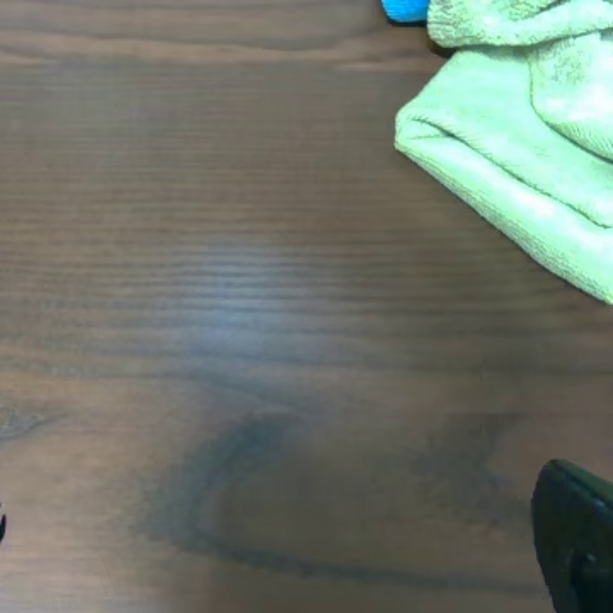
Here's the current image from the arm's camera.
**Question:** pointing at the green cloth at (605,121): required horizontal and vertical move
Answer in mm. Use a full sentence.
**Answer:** Lining up the fingers on the green cloth at (605,121) means moving them 149 millimeters right and 45 millimeters up.

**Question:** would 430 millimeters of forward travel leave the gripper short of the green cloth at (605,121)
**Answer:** no

